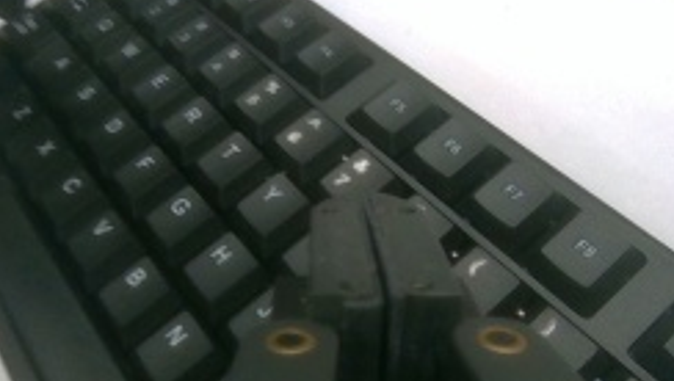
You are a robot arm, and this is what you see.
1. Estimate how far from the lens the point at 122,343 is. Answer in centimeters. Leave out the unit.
13.4
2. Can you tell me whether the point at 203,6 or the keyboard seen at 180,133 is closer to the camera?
keyboard seen at 180,133
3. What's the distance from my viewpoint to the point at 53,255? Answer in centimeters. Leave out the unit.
15.1
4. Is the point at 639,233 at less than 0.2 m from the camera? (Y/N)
Y
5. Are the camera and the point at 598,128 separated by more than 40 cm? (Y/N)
N
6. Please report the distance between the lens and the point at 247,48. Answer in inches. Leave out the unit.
7.0
